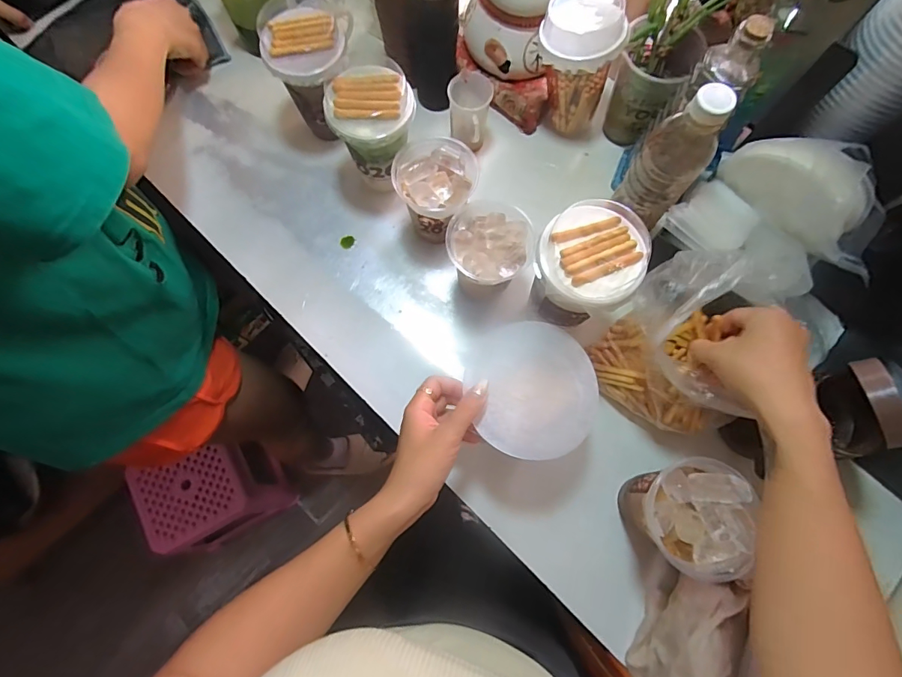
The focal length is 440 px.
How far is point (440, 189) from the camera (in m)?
0.470
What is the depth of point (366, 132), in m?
0.474
